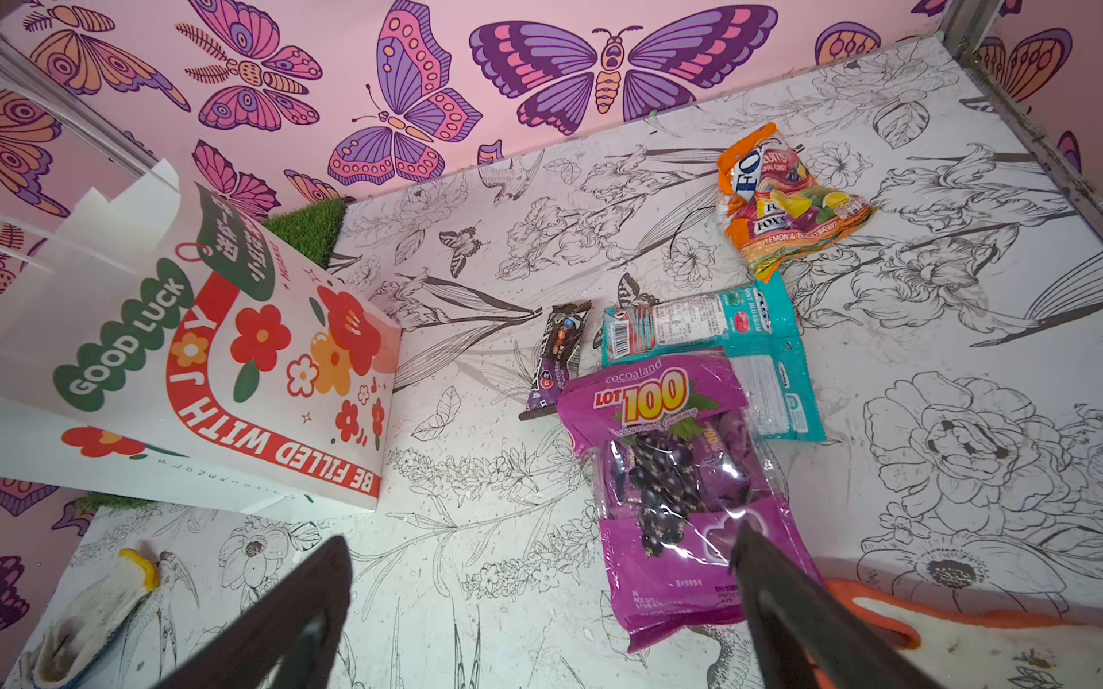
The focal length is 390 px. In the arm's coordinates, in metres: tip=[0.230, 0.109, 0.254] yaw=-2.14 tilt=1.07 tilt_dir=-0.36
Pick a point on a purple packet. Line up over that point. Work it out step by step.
Purple packet: pixel (674, 478)
Going straight down, the gripper lands at: (652, 586)
Gap right in the image ≈ 0.026 m
Gap up in the image ≈ 0.054 m
Image right, in the arm's axes = (cos(yaw), sin(yaw)) = (cos(-2.14), sin(-2.14)) = (-0.539, -0.842)
Image up, in the arm's axes = (-sin(yaw), cos(yaw)) = (0.842, -0.539)
Move = gap right · image right + gap up · image up = 0.026 · (-0.539, -0.842) + 0.054 · (0.842, -0.539) = (0.031, -0.051) m
Goal = tip + move = (0.230, 0.109) + (0.031, -0.051) = (0.261, 0.058) m
Distance to move = √(0.031² + (-0.051)²) = 0.060 m
Lined up before the move (within 0.02 m)? 0.060 ≥ 0.02, so no
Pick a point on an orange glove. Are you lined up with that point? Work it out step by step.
Orange glove: pixel (896, 602)
Going straight down, the gripper lands at: (652, 586)
Gap right in the image ≈ 0.136 m
Gap up in the image ≈ -0.007 m
Image right, in the arm's axes = (cos(yaw), sin(yaw)) = (cos(-2.14), sin(-2.14)) = (-0.539, -0.842)
Image up, in the arm's axes = (-sin(yaw), cos(yaw)) = (0.842, -0.539)
Move = gap right · image right + gap up · image up = 0.136 · (-0.539, -0.842) + (-0.007) · (0.842, -0.539) = (-0.079, -0.111) m
Goal = tip + move = (0.230, 0.109) + (-0.079, -0.111) = (0.151, -0.002) m
Distance to move = √((-0.079)² + (-0.111)²) = 0.136 m
Lined up (within 0.02 m)? 0.136 ≥ 0.02, so no
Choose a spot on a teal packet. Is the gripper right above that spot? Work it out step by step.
Teal packet: pixel (716, 334)
Going straight down, the gripper lands at: (652, 586)
Gap right in the image ≈ 0.076 m
Gap up in the image ≈ 0.172 m
Image right, in the arm's axes = (cos(yaw), sin(yaw)) = (cos(-2.14), sin(-2.14)) = (-0.539, -0.842)
Image up, in the arm's axes = (-sin(yaw), cos(yaw)) = (0.842, -0.539)
Move = gap right · image right + gap up · image up = 0.076 · (-0.539, -0.842) + 0.172 · (0.842, -0.539) = (0.104, -0.157) m
Goal = tip + move = (0.230, 0.109) + (0.104, -0.157) = (0.334, -0.048) m
Distance to move = √(0.104² + (-0.157)²) = 0.188 m
Lined up (within 0.02 m)? 0.188 ≥ 0.02, so no
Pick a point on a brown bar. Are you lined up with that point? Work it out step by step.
Brown bar: pixel (554, 358)
Going straight down, the gripper lands at: (652, 586)
Gap right in the image ≈ -0.070 m
Gap up in the image ≈ 0.181 m
Image right, in the arm's axes = (cos(yaw), sin(yaw)) = (cos(-2.14), sin(-2.14)) = (-0.539, -0.842)
Image up, in the arm's axes = (-sin(yaw), cos(yaw)) = (0.842, -0.539)
Move = gap right · image right + gap up · image up = -0.070 · (-0.539, -0.842) + 0.181 · (0.842, -0.539) = (0.190, -0.039) m
Goal = tip + move = (0.230, 0.109) + (0.190, -0.039) = (0.420, 0.070) m
Distance to move = √(0.190² + (-0.039)²) = 0.194 m
Lined up (within 0.02 m)? 0.194 ≥ 0.02, so no
